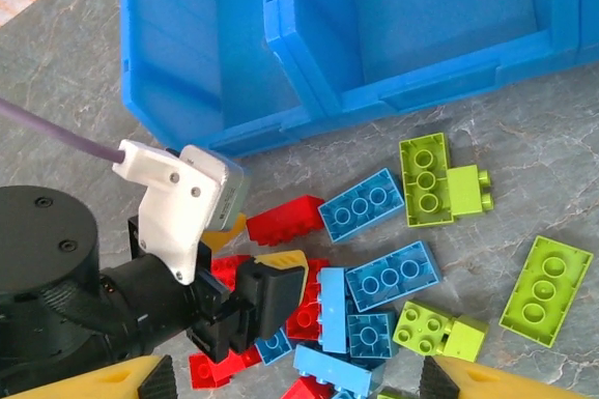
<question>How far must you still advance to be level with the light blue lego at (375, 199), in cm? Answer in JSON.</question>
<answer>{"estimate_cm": 22}</answer>
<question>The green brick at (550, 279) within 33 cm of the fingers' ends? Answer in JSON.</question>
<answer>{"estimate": true}</answer>
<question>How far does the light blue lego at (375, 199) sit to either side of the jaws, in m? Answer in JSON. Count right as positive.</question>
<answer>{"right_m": 0.06}</answer>
